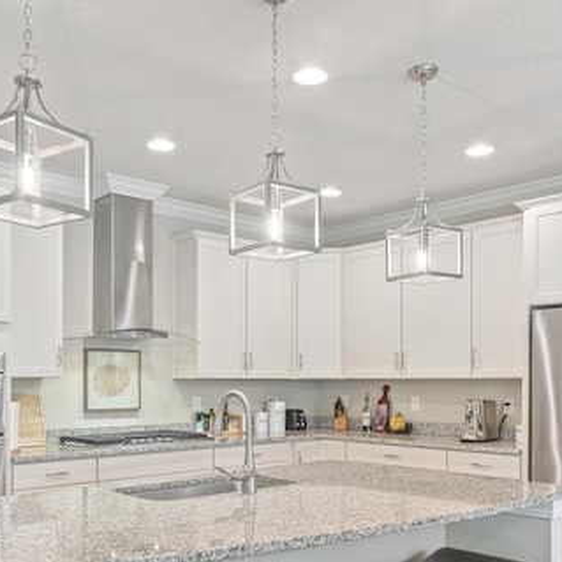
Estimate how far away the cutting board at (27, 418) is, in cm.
447.7
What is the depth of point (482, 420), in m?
4.965
